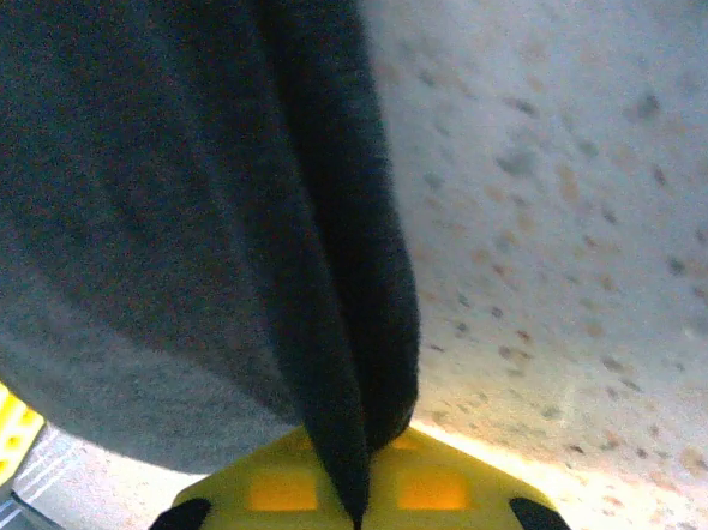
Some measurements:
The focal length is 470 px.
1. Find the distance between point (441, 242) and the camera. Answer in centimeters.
7.1 centimeters.
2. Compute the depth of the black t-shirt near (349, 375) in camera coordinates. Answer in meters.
0.082 meters.
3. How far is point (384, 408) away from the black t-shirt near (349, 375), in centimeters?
1.0 centimeters.
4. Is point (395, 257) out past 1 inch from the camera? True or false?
True.
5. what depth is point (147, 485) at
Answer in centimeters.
22.7 centimeters.
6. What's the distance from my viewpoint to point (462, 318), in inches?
3.0 inches.
